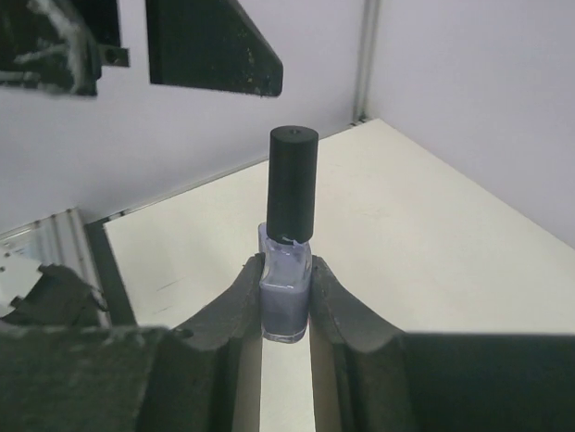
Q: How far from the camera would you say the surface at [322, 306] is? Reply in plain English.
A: The surface at [322, 306] sits about 93 mm away.
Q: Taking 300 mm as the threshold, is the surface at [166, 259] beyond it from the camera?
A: Yes.
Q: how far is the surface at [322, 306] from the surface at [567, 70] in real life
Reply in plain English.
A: I'd say 648 mm.
